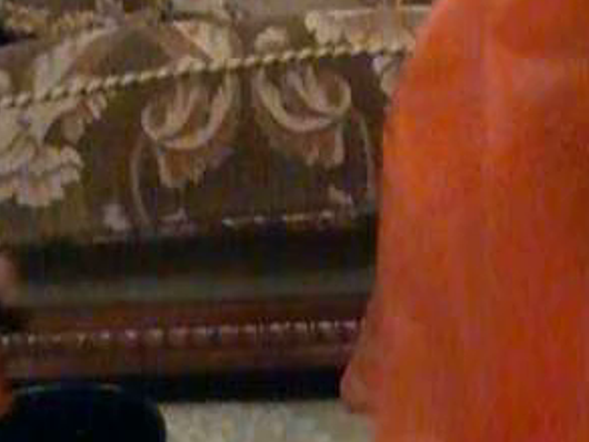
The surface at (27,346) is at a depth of 108.4 cm.
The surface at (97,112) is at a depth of 94.7 cm.
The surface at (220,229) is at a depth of 94.1 cm.
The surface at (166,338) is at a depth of 106.3 cm.
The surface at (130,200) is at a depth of 94.6 cm.
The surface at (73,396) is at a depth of 60.4 cm.
